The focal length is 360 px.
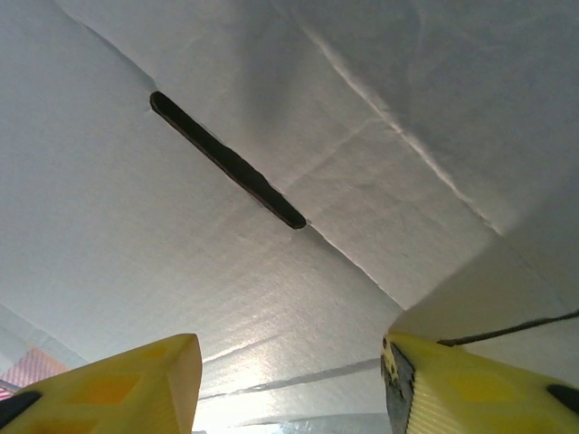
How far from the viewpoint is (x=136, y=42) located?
0.234 ft

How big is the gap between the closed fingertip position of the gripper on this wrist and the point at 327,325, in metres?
0.013

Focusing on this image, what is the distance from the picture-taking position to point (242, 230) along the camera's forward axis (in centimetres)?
8.9

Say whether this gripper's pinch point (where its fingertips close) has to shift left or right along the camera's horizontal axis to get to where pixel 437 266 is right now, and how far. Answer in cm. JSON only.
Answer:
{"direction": "right", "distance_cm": 3.0}

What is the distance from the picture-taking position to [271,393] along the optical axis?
0.143 m

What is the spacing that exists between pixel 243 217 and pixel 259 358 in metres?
0.065

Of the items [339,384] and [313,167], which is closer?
[313,167]

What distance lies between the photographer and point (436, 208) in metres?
0.066

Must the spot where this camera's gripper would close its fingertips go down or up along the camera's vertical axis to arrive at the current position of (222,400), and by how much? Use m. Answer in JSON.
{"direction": "down", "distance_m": 0.054}

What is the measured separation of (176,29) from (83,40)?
0.026m

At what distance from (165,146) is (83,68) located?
0.083 feet

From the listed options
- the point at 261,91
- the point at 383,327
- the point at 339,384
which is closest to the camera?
the point at 261,91

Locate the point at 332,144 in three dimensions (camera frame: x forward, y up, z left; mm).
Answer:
(67, 14, -9)

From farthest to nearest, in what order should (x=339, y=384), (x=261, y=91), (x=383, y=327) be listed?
(x=339, y=384) → (x=383, y=327) → (x=261, y=91)

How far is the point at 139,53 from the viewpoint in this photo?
2.84 inches

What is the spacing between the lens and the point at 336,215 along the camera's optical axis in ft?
0.250

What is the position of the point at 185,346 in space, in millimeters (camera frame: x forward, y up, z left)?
(81, -29, 23)

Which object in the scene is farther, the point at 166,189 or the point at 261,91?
the point at 166,189

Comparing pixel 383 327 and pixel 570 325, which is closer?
pixel 570 325

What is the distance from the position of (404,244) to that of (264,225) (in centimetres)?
3.2

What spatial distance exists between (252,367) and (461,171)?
107 millimetres

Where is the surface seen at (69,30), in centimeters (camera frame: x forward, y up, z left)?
(7.8, 4.2, 4.8)

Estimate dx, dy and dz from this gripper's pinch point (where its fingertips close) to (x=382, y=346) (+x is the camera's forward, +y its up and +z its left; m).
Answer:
(0.002, 0.001, -0.024)

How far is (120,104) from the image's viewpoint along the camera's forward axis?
0.269 feet

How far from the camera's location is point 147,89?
7.6 centimetres

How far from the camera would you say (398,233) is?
0.072 m
